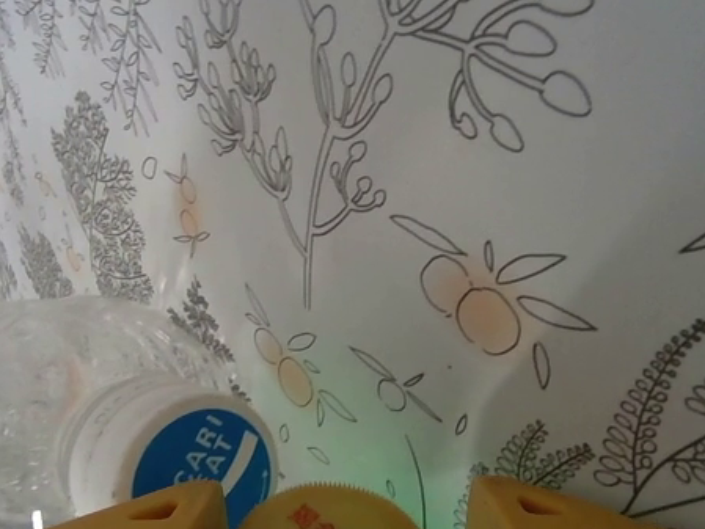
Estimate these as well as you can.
Which lies at a shorter distance from the camera: the spot at x=102, y=171 or the spot at x=134, y=2?
(A) the spot at x=102, y=171
(B) the spot at x=134, y=2
=> B
Q: distance between the spot at x=664, y=485 and the spot at x=463, y=331?
(A) 5 cm
(B) 9 cm
(C) 3 cm
=> C
What's the spatial distance between the spot at x=198, y=390 and the spot at x=580, y=490?
(A) 9 cm
(B) 4 cm
(C) 6 cm
=> C
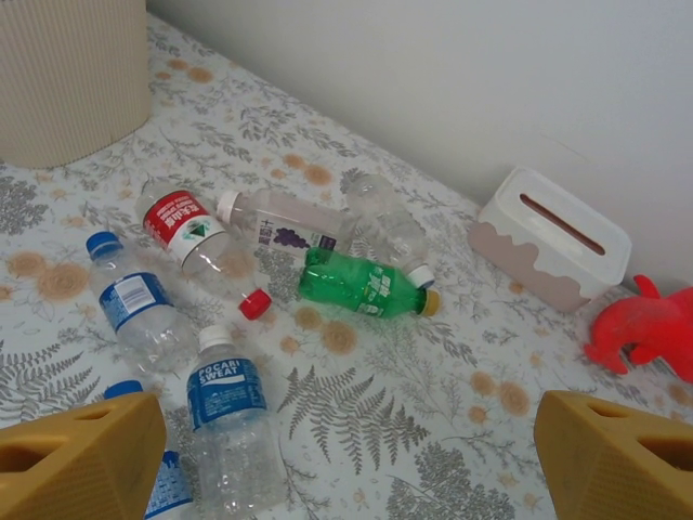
Which lies at a shorter distance from the camera: the spot at x=497, y=108 or the spot at x=120, y=85?
(A) the spot at x=497, y=108
(B) the spot at x=120, y=85
=> B
Q: distance between the spot at x=365, y=190 and the spot at x=497, y=108?
(A) 23 cm
(B) 15 cm
=> A
What's the spatial distance between the spot at x=650, y=261 and the spot at x=195, y=238?
(A) 38 cm
(B) 67 cm
=> B
